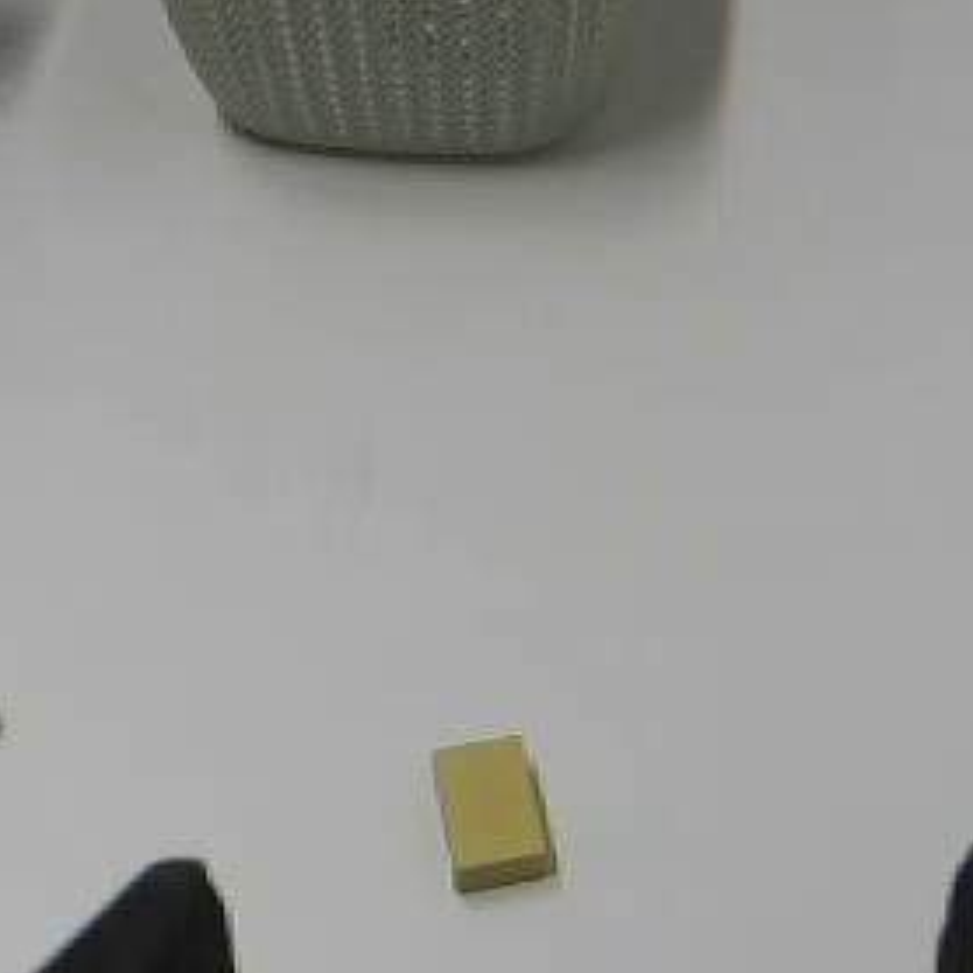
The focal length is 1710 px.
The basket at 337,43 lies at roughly 48.8 centimetres from the camera.
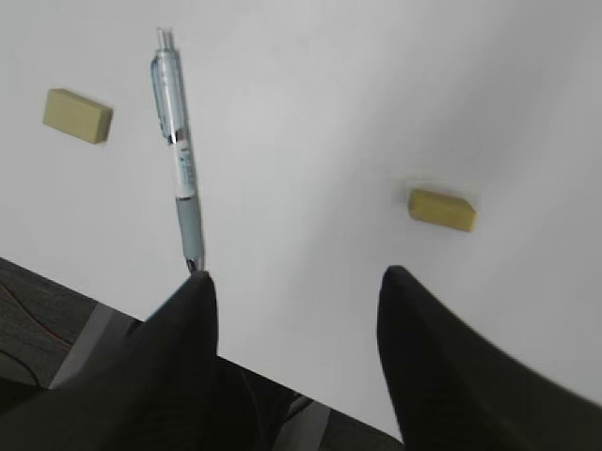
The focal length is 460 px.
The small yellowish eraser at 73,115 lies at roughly 25.2 centimetres from the camera.
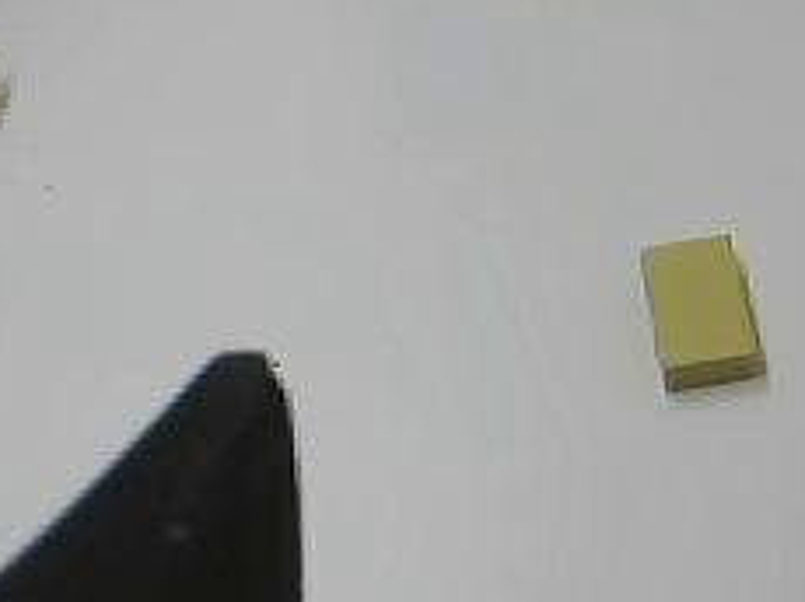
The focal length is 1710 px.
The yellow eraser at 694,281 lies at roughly 37.6 centimetres from the camera.
